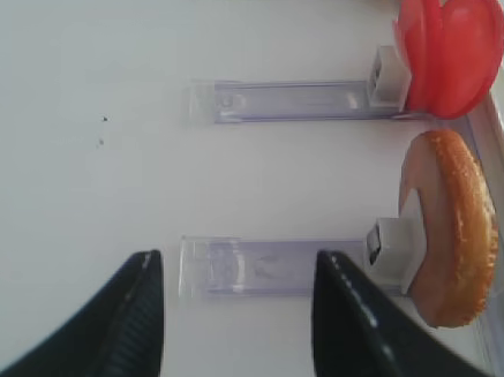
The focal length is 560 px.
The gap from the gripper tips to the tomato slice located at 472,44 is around 10.5 in.
